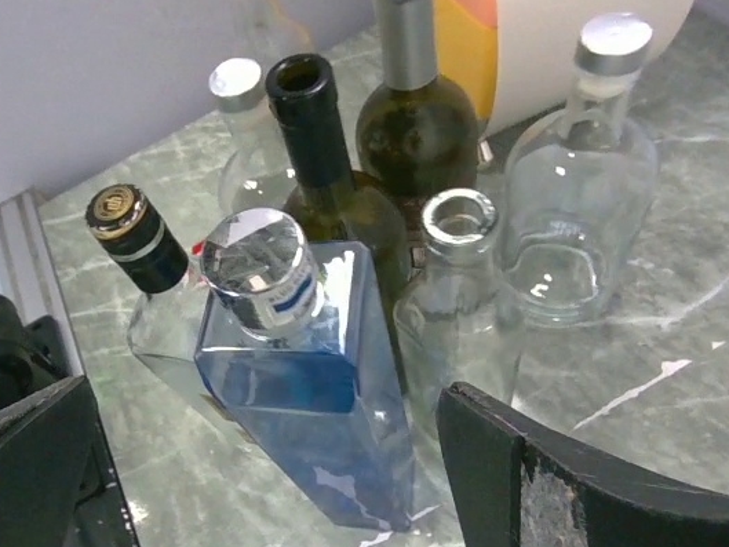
A list of the two items meant to run from right to left was accidentally written left to right. Which item heads that mistaken list, the dark green wine bottle at [416, 116] or the silver-capped bottle at [583, 157]?
the dark green wine bottle
If the picture were mirrored vertically, on which side of the silver cap at [611, 54] would the dark green wine bottle at [416, 116] show up, left or right?
left
